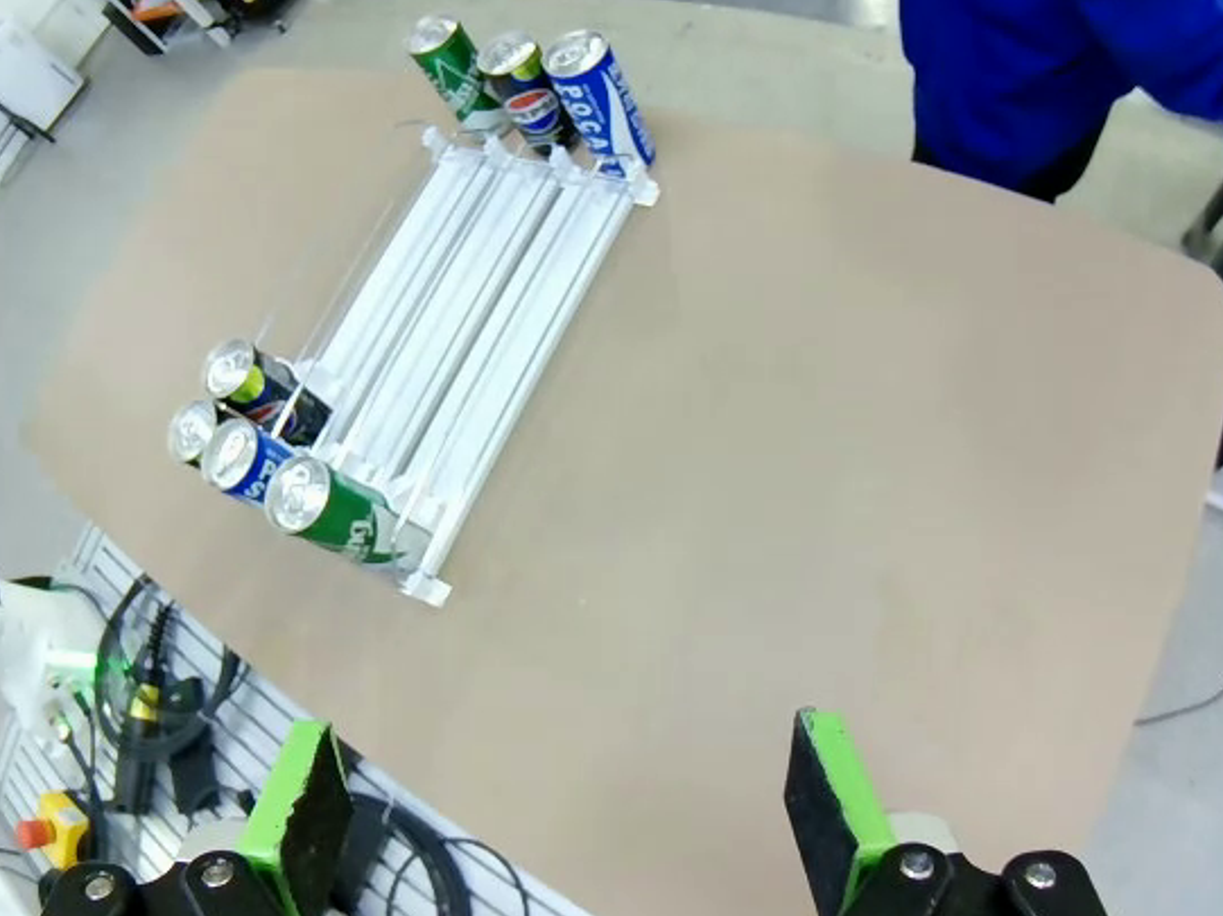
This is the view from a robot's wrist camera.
**Question:** If I crop a thin strip at a time from the right side, which of the blue Pocari Sweat can near (579, 64) or the green Chilsung can near (315, 505) stays in the picture longer?
**Answer:** the green Chilsung can

**Question:** If a robot asked for the leftmost of the green Chilsung can near (315, 505) and the blue Pocari Sweat can near (579, 64) picked the green Chilsung can near (315, 505), did it make a mistake?
**Answer:** no

